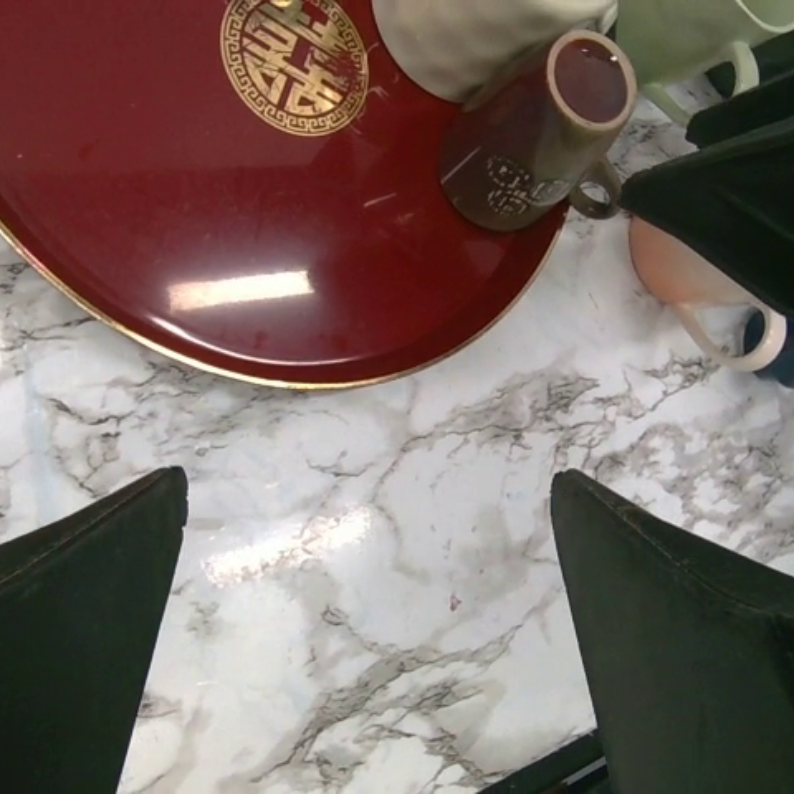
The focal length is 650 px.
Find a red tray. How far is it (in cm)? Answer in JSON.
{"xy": [209, 166], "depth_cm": 27.6}
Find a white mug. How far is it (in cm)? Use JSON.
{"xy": [450, 45], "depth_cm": 28.9}
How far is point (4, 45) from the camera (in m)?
0.240
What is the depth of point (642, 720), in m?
0.097
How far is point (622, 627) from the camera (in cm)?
10.4
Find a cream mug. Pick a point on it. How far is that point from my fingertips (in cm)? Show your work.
Where the fingertips would meet: at (366, 486), depth ≈ 14.9 cm
Cream mug: at (675, 273), depth ≈ 37.4 cm
Forward = object depth - fingertip depth = 37.4 - 14.9 = 22.5 cm
Right of the fingertips ≈ 17.0 cm
Down from the fingertips ≈ -9.5 cm
Straight-line distance = √(forward² + right² + down²) = √(22.5² + 17.0² + (-9.5)²) = 29.8 cm
